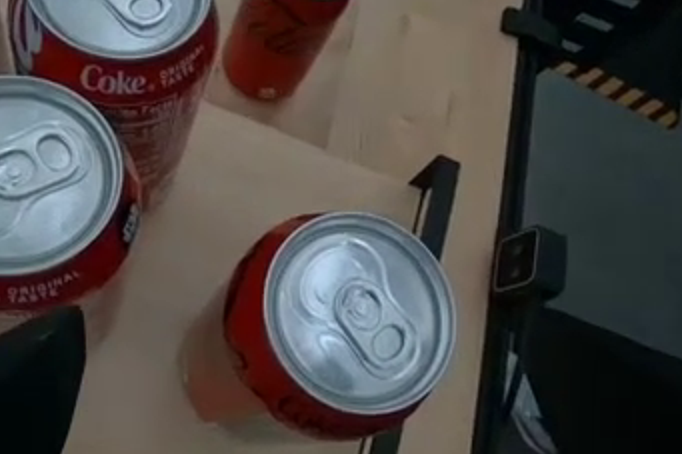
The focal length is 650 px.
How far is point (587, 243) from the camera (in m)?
1.513
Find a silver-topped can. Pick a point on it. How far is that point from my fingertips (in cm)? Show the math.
Where the fingertips would meet: at (312, 340), depth: about 11.0 cm
Silver-topped can: at (317, 355), depth: about 16.4 cm
Forward = object depth - fingertip depth = 16.4 - 11.0 = 5.4 cm
Right of the fingertips: about 0.6 cm
Down from the fingertips: about 1.3 cm
Straight-line distance = sqrt(forward^2 + right^2 + down^2) = sqrt(5.4^2 + 0.6^2 + 1.3^2) = 5.6 cm
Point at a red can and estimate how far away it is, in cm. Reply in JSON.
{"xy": [295, 1], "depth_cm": 40.0}
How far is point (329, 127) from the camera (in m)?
0.505
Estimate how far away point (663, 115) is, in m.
1.720
